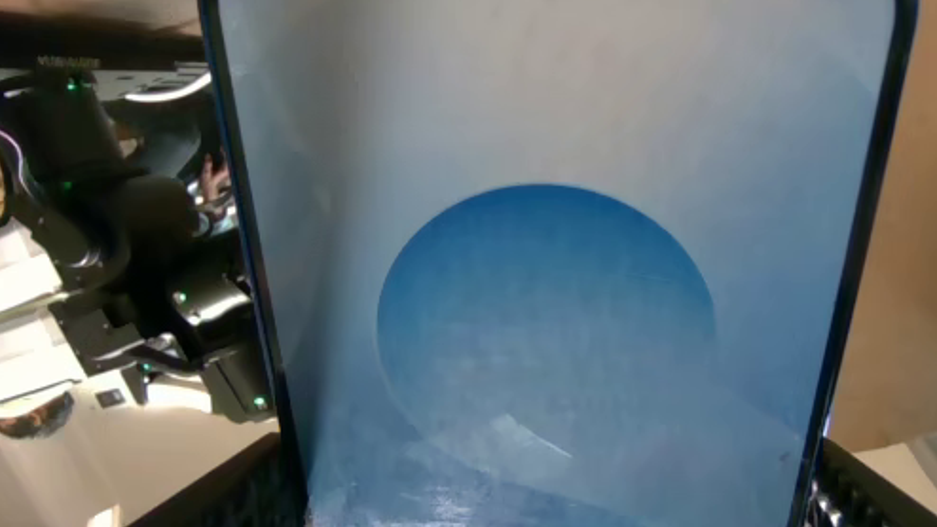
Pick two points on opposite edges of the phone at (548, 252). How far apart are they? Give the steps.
True size ≈ 7.8 cm
Edges: (247, 251), (863, 255)
Size in the image = sqrt((863 - 247)^2 + (255 - 251)^2) = 616 px
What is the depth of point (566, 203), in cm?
7.5
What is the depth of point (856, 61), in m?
0.067
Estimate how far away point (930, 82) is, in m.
0.802
